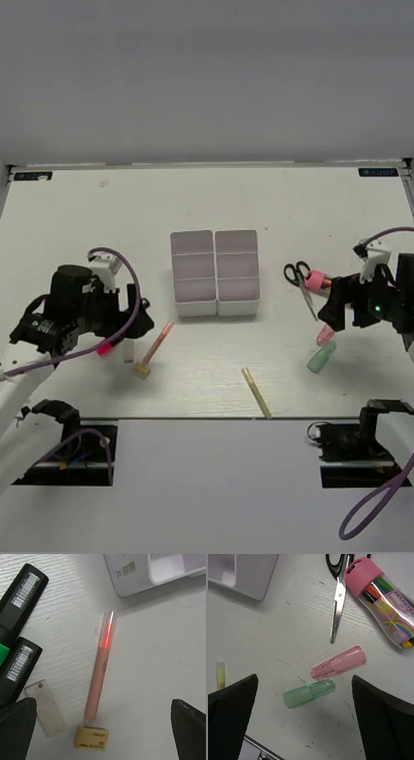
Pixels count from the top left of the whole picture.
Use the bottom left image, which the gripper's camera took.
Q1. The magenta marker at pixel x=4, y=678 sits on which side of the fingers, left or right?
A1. left

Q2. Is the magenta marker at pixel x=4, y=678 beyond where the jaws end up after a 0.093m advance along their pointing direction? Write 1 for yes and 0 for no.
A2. 0

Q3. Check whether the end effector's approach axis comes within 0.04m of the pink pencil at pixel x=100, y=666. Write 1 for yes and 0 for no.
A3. 0

